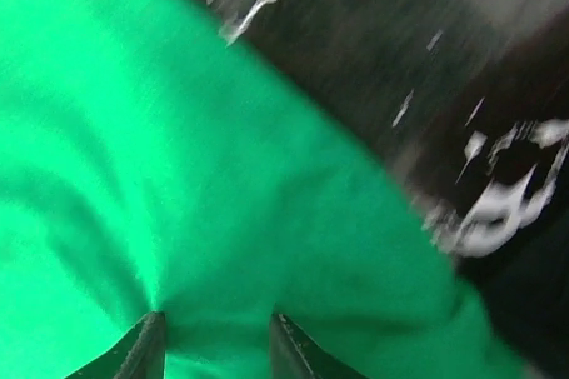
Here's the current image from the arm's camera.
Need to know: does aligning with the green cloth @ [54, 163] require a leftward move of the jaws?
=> yes
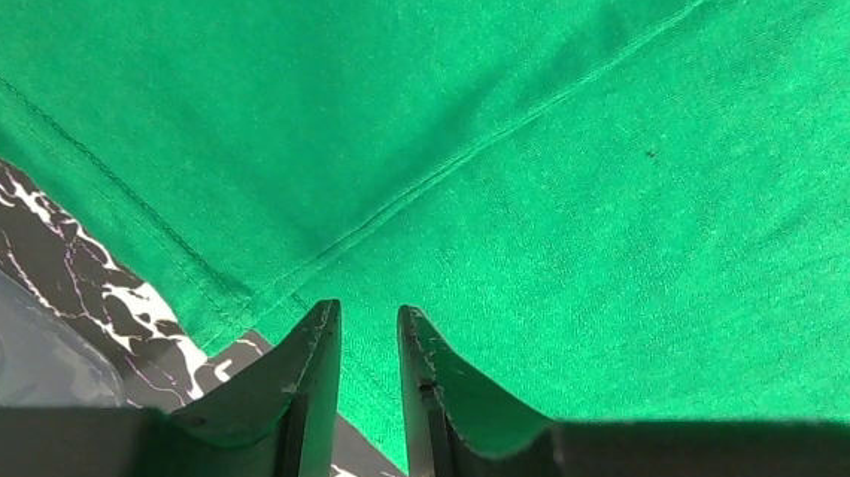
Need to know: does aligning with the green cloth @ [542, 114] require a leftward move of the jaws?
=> no
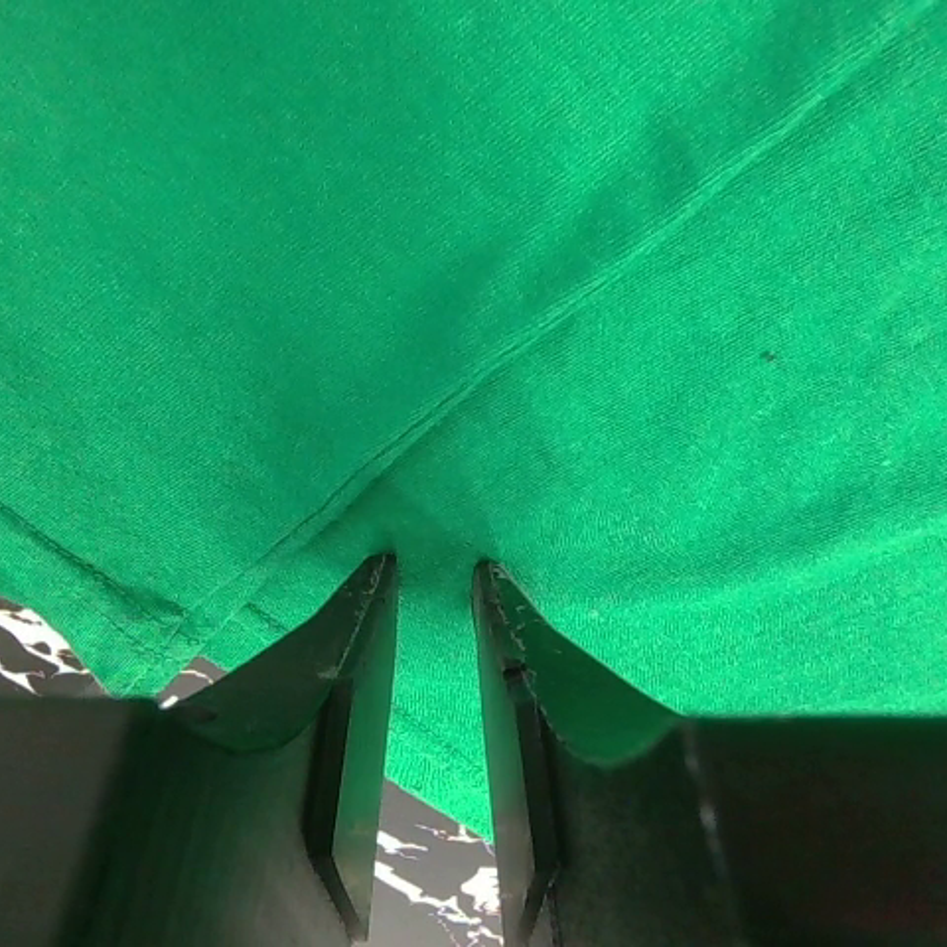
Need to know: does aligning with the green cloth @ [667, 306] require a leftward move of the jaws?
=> no
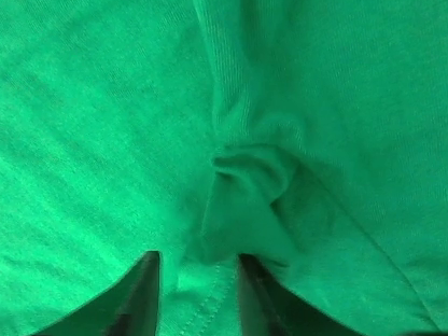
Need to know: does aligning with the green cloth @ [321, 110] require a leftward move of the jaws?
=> no
